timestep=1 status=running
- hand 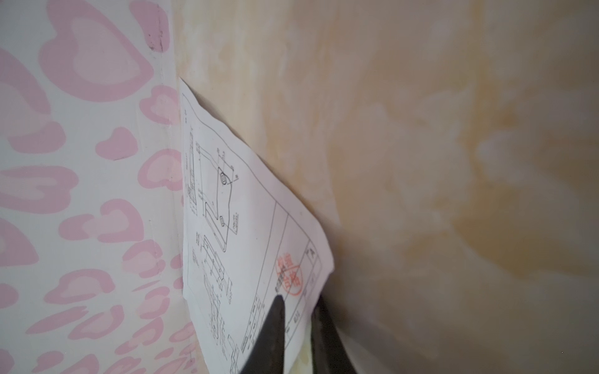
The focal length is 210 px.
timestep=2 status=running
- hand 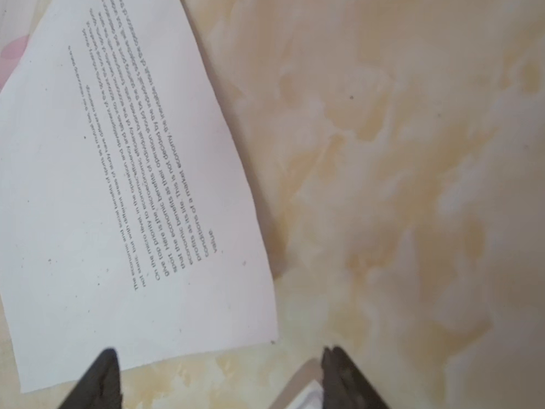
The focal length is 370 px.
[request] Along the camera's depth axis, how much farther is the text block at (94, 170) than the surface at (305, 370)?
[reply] 61 millimetres
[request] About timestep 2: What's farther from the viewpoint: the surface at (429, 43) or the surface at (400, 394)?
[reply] The surface at (400, 394)
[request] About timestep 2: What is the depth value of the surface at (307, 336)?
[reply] 137 millimetres
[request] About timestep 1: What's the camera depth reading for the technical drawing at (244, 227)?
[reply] 140 millimetres
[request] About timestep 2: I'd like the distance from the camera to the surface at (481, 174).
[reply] 101 millimetres
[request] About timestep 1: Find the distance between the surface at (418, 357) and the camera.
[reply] 67 millimetres
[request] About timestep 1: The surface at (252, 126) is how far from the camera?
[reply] 114 millimetres
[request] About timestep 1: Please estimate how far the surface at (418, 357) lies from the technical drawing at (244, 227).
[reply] 108 millimetres
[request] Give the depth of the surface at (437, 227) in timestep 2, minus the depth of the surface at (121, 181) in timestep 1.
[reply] -136 millimetres
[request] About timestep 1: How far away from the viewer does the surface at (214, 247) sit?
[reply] 199 millimetres
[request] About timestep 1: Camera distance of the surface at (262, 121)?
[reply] 107 millimetres
